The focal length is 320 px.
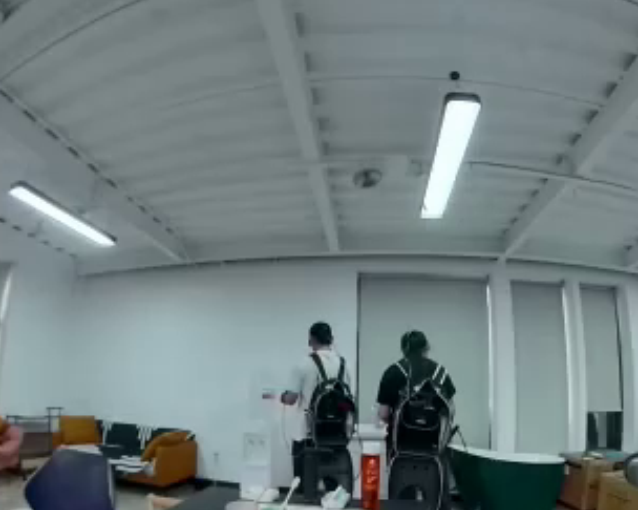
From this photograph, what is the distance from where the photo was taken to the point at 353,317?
3516 mm

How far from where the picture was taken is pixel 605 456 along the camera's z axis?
197.8 cm

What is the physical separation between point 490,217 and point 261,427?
3.06m

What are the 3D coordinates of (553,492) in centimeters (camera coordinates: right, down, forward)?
(221.9, 203.2, 192.1)

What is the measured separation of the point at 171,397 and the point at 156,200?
86.67 inches

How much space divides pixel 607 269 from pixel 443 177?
10.255 feet

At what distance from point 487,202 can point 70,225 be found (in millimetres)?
3816

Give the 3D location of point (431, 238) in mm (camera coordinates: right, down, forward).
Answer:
(1248, -227, 3549)

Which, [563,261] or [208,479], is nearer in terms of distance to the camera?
[208,479]

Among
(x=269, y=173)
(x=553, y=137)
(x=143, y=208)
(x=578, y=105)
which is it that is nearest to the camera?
(x=578, y=105)

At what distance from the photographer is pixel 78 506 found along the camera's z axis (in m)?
0.85

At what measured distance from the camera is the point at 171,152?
2497 mm

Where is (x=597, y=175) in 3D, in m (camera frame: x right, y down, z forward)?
(2.233, -0.833, 2.204)

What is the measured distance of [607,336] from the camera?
9.973ft

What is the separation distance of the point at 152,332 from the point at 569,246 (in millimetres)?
5233

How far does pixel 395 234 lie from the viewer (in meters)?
3.61

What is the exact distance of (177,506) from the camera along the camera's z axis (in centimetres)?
71.0

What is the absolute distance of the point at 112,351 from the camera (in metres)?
3.69

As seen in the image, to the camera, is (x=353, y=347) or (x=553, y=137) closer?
(x=553, y=137)

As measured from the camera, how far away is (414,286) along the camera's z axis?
3.67m

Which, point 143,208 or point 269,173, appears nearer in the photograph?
point 269,173

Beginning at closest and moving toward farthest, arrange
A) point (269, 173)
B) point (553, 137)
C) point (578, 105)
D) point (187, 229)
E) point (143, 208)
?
1. point (578, 105)
2. point (553, 137)
3. point (269, 173)
4. point (143, 208)
5. point (187, 229)

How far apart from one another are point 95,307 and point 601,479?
20.389ft
